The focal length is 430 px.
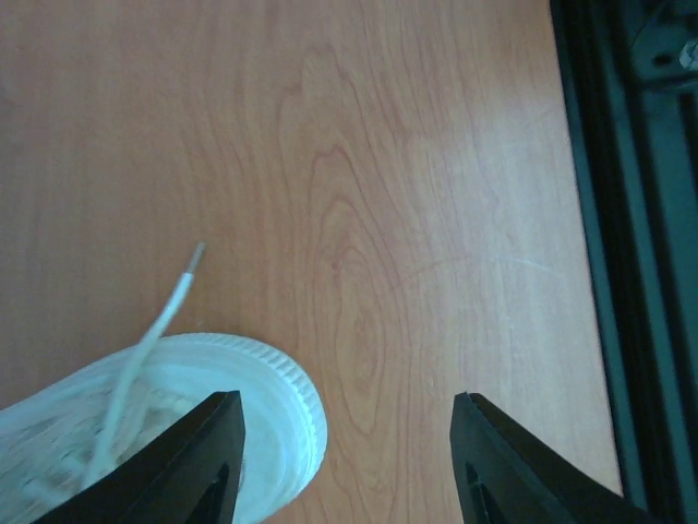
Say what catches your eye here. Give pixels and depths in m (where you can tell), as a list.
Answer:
- black frame rail (644, 274): 0.238 m
- pale lace (165, 317)

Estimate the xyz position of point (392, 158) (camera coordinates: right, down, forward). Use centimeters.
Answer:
(2.7, -6.0, 24.3)

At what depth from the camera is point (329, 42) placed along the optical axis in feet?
0.813

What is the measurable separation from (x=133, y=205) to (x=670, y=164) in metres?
0.305

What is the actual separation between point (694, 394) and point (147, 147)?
0.336 meters

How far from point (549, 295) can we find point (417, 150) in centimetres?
11.1

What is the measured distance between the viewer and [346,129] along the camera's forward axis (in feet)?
0.802

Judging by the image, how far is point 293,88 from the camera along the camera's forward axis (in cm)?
24.6

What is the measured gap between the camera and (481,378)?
23.6 cm

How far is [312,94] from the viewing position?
24.6cm

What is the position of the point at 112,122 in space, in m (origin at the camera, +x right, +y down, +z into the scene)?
(-0.135, -0.082, 0.246)

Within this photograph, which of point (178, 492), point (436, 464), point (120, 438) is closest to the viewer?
point (178, 492)

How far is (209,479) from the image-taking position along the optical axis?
74 mm

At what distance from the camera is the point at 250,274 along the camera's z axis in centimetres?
24.0

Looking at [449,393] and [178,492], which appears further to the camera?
[449,393]

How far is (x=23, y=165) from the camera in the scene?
24.4 centimetres

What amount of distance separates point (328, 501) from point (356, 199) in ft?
0.550

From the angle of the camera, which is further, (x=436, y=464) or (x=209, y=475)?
(x=436, y=464)
